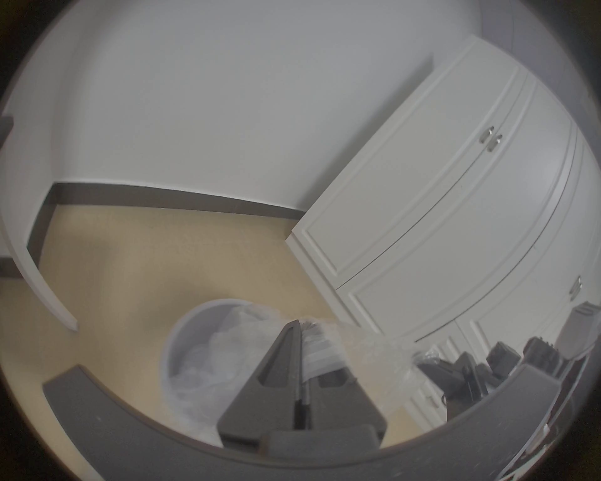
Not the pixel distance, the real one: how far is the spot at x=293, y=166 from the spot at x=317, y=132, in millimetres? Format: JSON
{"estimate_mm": 210}

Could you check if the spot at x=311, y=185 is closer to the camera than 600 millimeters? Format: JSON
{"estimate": false}

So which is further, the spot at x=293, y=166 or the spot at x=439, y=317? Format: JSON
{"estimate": "spot at x=293, y=166"}

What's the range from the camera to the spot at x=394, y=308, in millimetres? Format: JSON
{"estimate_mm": 593}

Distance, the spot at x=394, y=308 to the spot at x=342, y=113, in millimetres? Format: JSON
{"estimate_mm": 935}

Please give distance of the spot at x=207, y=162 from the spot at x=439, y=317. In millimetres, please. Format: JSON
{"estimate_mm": 1083}

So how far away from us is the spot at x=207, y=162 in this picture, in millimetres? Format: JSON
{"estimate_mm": 529}

